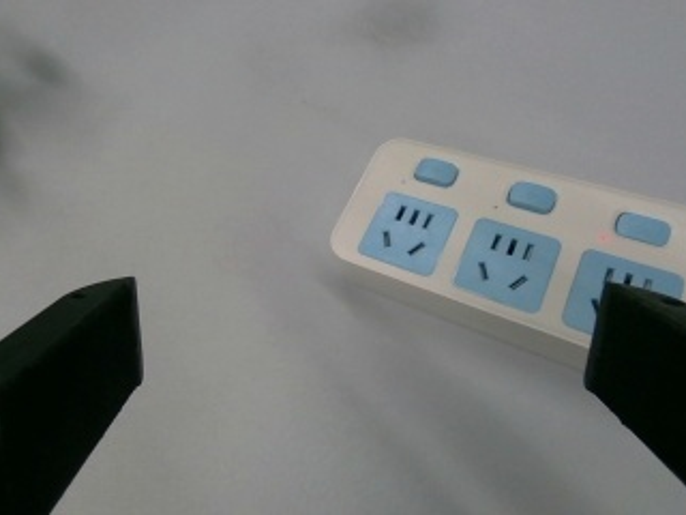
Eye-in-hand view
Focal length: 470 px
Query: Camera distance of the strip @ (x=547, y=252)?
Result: about 19 centimetres
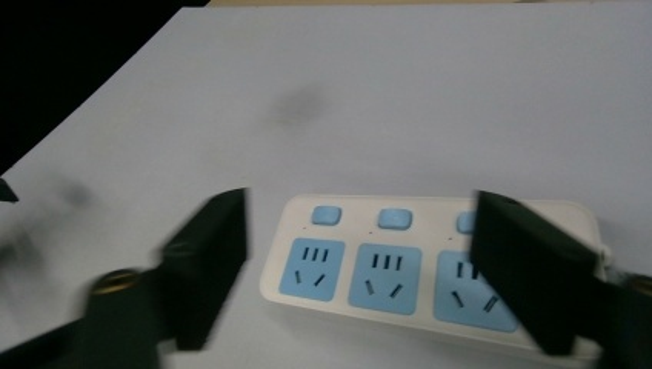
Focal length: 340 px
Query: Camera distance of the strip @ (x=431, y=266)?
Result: about 16 centimetres
